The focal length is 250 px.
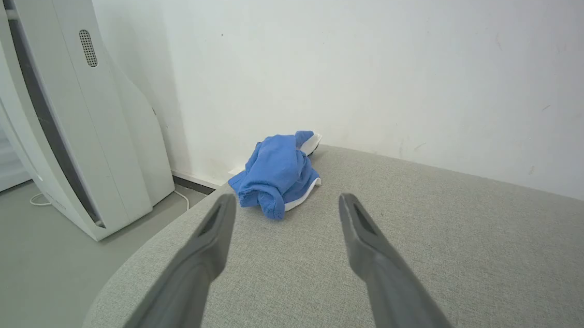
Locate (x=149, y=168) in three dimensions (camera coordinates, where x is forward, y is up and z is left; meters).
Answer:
(0.941, -0.020, 0.530)

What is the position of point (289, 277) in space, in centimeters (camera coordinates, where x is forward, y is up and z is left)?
(25.1, -11.7, 0.3)

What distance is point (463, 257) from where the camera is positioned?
10.20 inches

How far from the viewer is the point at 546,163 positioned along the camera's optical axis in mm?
492

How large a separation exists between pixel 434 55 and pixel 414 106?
0.359 feet

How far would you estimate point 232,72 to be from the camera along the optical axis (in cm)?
77.7

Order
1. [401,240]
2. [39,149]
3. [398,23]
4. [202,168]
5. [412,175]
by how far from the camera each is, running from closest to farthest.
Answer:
[401,240] < [412,175] < [398,23] < [39,149] < [202,168]

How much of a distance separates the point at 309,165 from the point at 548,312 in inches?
12.45

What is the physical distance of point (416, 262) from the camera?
0.257 metres

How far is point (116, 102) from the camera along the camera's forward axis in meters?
0.755

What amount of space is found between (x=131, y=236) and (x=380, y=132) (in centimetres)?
88.7

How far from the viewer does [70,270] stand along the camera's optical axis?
0.735 metres

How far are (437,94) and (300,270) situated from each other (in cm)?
49.6

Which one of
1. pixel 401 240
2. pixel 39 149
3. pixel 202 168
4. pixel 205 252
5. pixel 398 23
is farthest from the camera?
pixel 202 168

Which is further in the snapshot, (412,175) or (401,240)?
(412,175)

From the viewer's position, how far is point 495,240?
0.919 feet

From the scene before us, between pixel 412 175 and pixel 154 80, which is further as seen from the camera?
pixel 154 80

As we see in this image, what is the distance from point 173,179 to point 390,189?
1.048 meters

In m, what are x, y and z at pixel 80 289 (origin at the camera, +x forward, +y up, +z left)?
(0.678, -0.357, 0.602)

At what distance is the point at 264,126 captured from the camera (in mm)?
803

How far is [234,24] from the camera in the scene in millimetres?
711

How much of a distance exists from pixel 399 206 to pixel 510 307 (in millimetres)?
161
